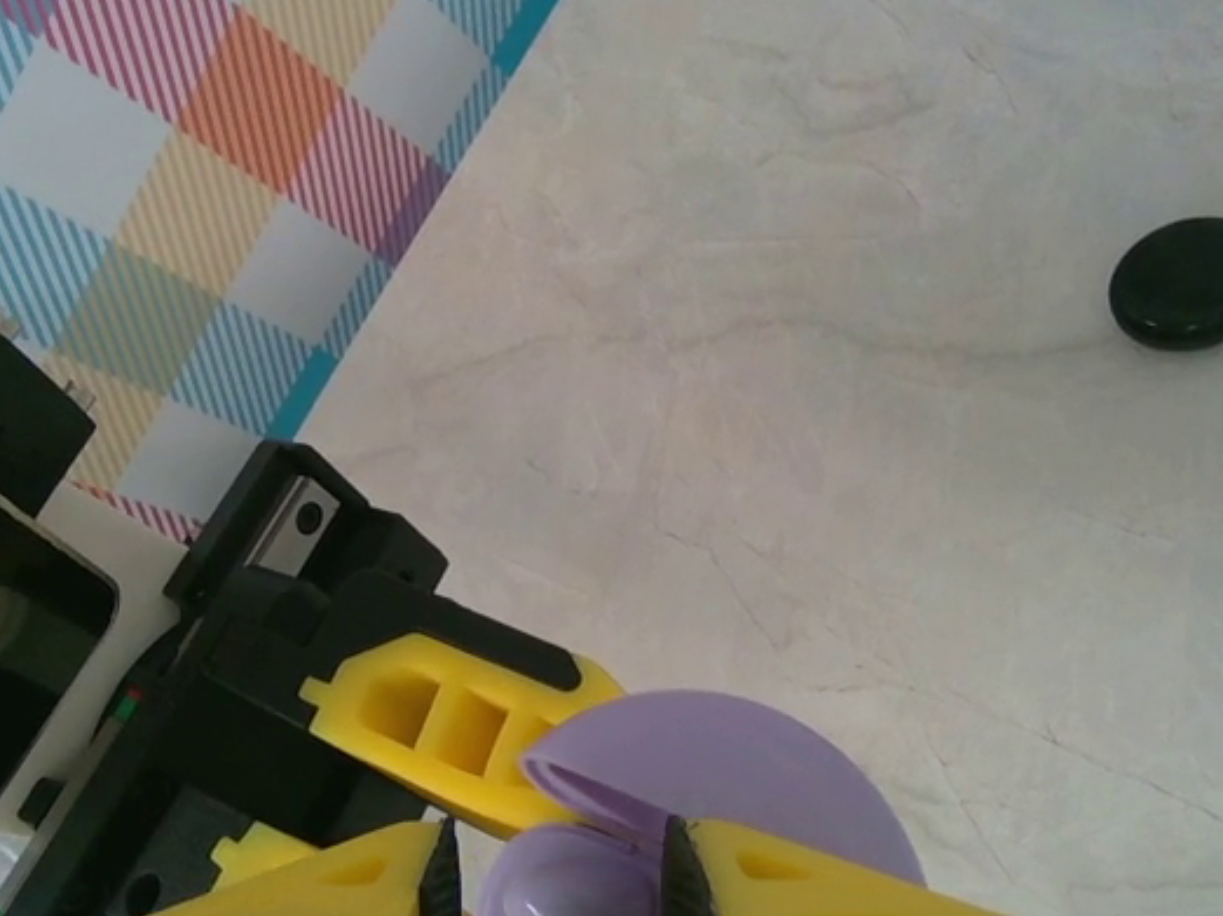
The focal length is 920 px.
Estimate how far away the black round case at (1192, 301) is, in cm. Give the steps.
Physical size ≈ 4.8 cm
Endpoints: (1192, 219), (1192, 350)
Size in the image = 350 - 219 = 131 px
Distance = focal length × physical size / size in the image = 920 × 4.8 / 131 = 33.7 cm
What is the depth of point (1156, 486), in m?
0.327
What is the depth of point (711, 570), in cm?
43.5
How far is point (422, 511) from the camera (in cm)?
58.2
